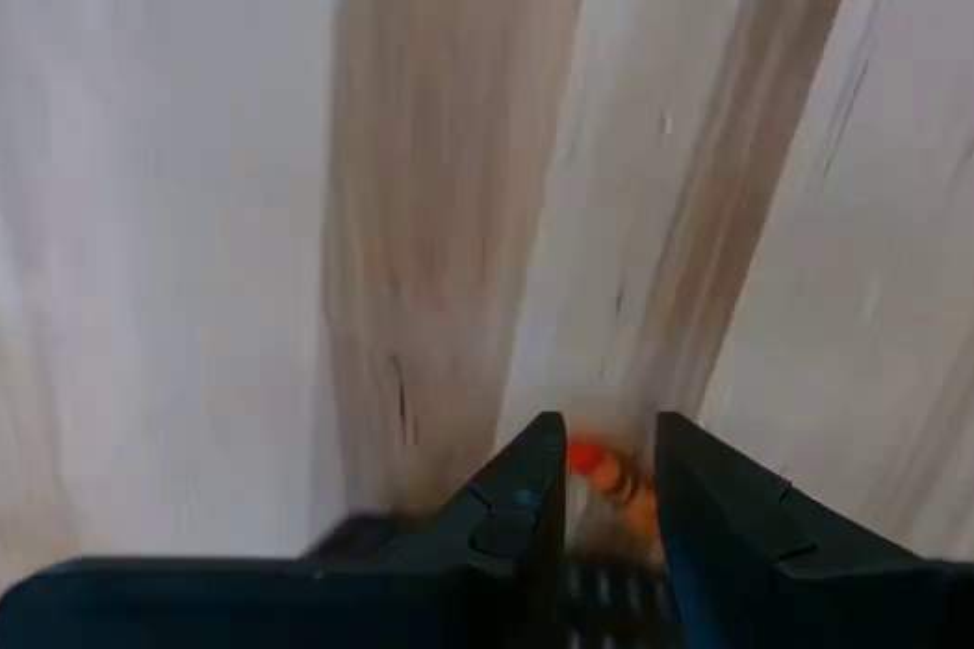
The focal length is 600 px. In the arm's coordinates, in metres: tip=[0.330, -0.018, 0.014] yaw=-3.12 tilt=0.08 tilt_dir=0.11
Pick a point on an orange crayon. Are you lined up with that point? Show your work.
Orange crayon: at (590, 462)
Where the gripper would land: (616, 383)
Gap right in the image ≈ -0.004 m
Gap up in the image ≈ -0.018 m
Image right, in the arm's axes = (cos(yaw), sin(yaw)) = (cos(-3.12), sin(-3.12)) = (-1.000, -0.022)
Image up, in the arm's axes = (-sin(yaw), cos(yaw)) = (0.022, -1.000)
Move = gap right × image right + gap up × image up = -0.004 × (-1.000, -0.022) + (-0.018) × (0.022, -1.000) = (0.004, 0.018) m
New position = tip + move = (0.330, -0.018) + (0.004, 0.018) = (0.334, 0.000) m
Length of the move = √(0.004² + 0.018²) = 0.018 m
Lined up (within 0.02 m)? 0.018 < 0.02, so yes
